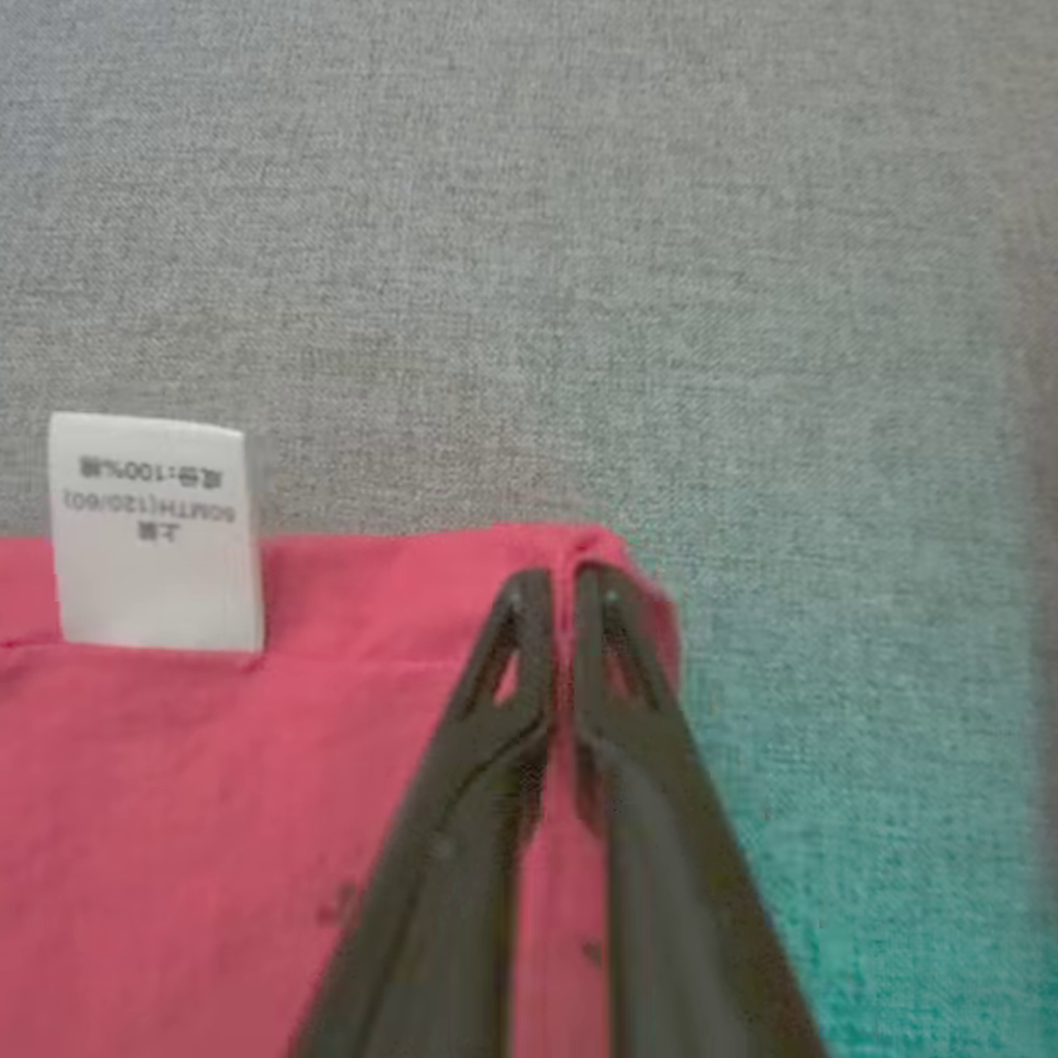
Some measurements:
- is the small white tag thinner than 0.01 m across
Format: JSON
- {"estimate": false}
